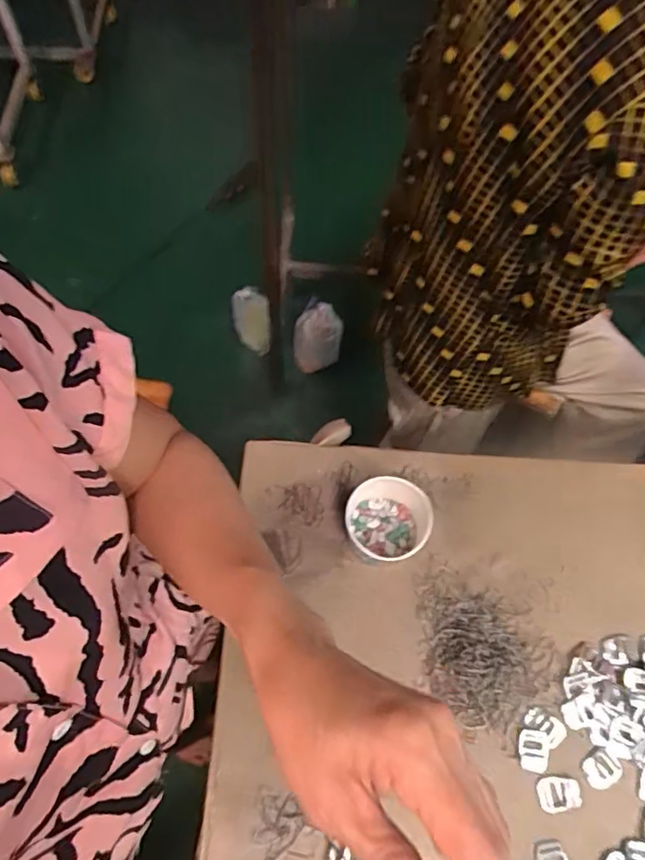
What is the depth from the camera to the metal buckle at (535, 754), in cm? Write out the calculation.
Opposite edges: (533, 730), (533, 773)
Real span across the view ≈ 4.6 cm
Apparent span = 773 - 730 = 43 px
Focal length ≈ 570 px
Depth = focal length × real span / apparent span = 570 × 4.6 / 43 = 61.0 cm
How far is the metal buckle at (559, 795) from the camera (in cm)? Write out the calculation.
Opposite edges: (536, 795), (581, 795)
Real span across the view ≈ 4.5 cm
Apparent span = 581 - 536 = 45 px
Depth = focal length × real span / apparent span = 570 × 4.5 / 45 = 57.0 cm
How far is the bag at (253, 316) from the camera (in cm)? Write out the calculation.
Opposite edges: (251, 286), (256, 354)
Real span across the view ≈ 19.7 cm
Apparent span = √((256 - 251)² + (354 - 286)²) = 68 px
Depth = focal length × real span / apparent span = 570 × 19.7 / 68 = 165.1 cm
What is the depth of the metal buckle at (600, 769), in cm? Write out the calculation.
Opposite edges: (585, 757), (616, 783)
Real span across the view ≈ 4.3 cm
Apparent span = √((616 - 585)² + (783 - 757)²) = 40 px
Depth = focal length × real span / apparent span = 570 × 4.3 / 40 = 61.3 cm
